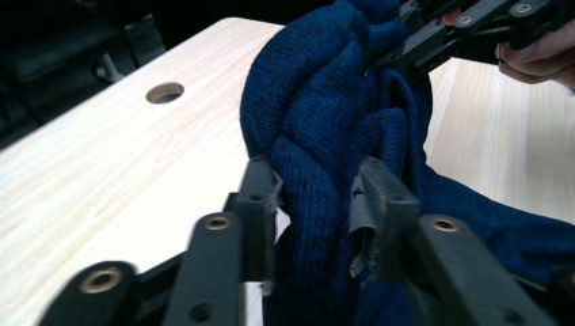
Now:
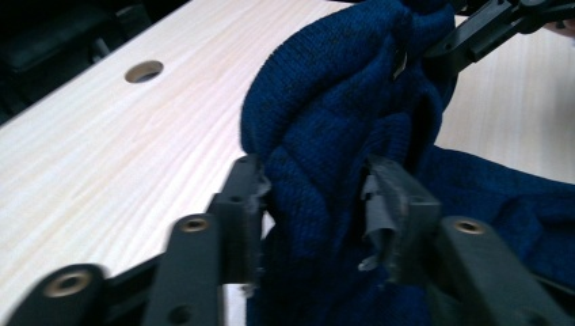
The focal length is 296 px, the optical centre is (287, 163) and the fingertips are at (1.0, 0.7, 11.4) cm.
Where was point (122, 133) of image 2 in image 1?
[145, 153]
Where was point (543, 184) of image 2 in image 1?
[522, 217]
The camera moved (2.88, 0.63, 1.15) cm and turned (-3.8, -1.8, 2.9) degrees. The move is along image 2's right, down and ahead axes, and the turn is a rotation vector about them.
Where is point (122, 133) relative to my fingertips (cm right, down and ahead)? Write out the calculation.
Match in image 1: (145, 153)
Lens distortion: small
Corrected for the turn = (145, 153) rotated by (3.8, 1.8, -2.9) degrees = (155, 140)
Disparity in x = 155 - 122 = 33 px
Pixels from centre = 155 - 287 = -132 px
Depth = (focal length * move right - pixels from centre * move ahead) / disparity = (296 * 2.88 - (-132) * 1.15) / 33 = (852.48 - (-151.8)) / 33 = 1004.28 / 33 = 30.4 cm
Right of the camera ≈ -17.2 cm
Down from the camera ≈ -3.0 cm
From the fingertips = (right, down, depth) - fingertips = (-17.2, -3.0, 30.4) - (1.0, 0.7, 11.4) = (-18.2, -3.7, 19.0) cm
Between the fingers? no
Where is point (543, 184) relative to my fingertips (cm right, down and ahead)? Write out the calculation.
Match in image 1: (522, 217)
Lens distortion: small
Corrected for the turn = (522, 217) rotated by (3.8, 1.8, -2.9) degrees = (537, 186)
Disparity in x = 537 - 543 = -6 px, too small to triangulate
Depth ≈ 20.9 cm
Right of the camera ≈ 18.3 cm
Down from the camera ≈ 1.5 cm
From the fingertips = (right, down, depth) - fingertips = (18.3, 1.5, 20.9) - (1.0, 0.7, 11.4) = (17.3, 0.8, 9.5) cm
Between the fingers? no
